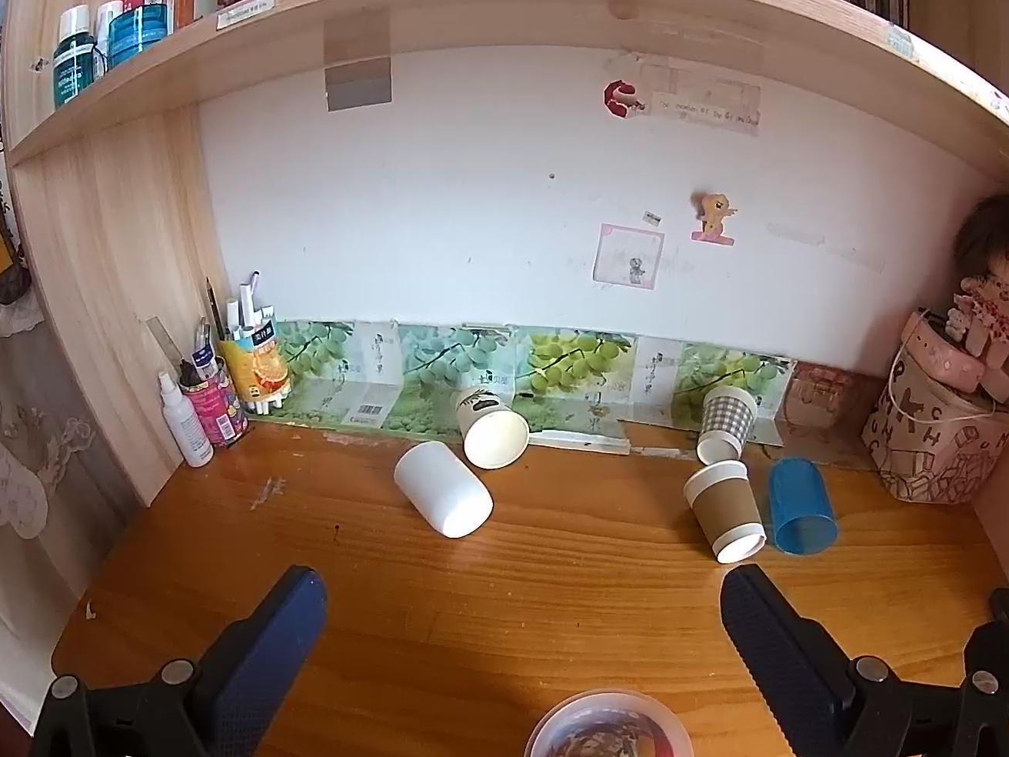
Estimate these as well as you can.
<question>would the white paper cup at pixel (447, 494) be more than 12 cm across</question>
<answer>no</answer>
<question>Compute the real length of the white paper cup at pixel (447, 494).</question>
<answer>It comes to about 10.3 cm.</answer>
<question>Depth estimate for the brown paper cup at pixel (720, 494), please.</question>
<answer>Estimated at 42.5 cm.</answer>
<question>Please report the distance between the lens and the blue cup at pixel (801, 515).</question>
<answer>It's 39.9 cm away.</answer>
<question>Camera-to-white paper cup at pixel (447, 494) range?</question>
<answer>43.2 cm from the camera.</answer>
